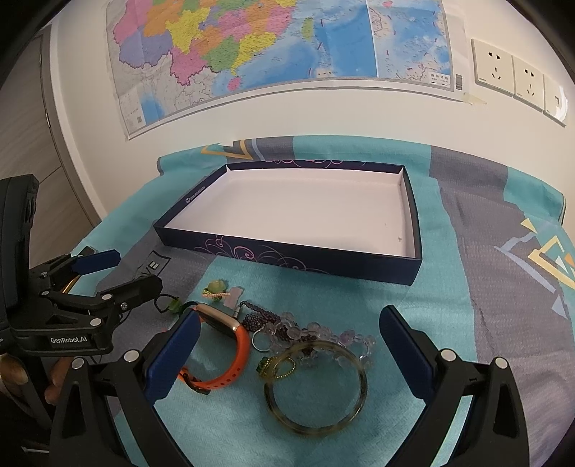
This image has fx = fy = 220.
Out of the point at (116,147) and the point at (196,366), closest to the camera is the point at (196,366).
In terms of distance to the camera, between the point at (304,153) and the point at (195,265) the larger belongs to the point at (304,153).
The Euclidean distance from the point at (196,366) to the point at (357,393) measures 0.117 m.
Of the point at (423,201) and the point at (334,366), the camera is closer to the point at (334,366).
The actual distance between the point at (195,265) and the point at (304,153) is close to 0.286 m.
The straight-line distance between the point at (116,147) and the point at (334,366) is 0.979 m.
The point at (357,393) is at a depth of 0.112 m.
